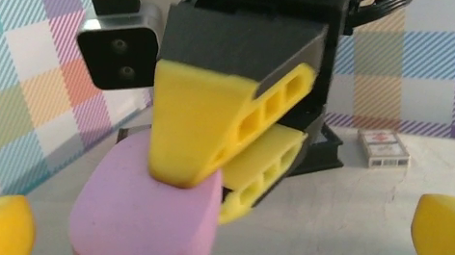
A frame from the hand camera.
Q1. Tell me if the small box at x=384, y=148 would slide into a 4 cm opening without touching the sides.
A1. No

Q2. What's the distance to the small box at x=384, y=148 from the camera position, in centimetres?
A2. Estimated at 58.7 cm.

